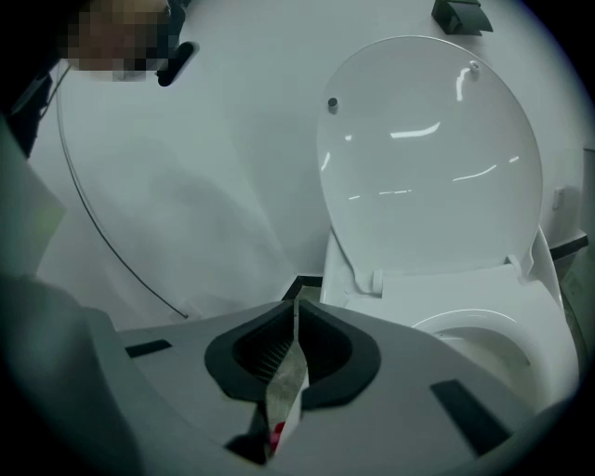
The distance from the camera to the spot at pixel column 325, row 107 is 17 centimeters.
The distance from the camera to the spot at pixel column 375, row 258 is 22 centimeters.
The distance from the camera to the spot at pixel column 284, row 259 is 82 centimeters.
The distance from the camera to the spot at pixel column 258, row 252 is 68 centimeters.
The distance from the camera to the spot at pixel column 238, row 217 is 63 centimeters.
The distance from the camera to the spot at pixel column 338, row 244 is 23 centimeters.
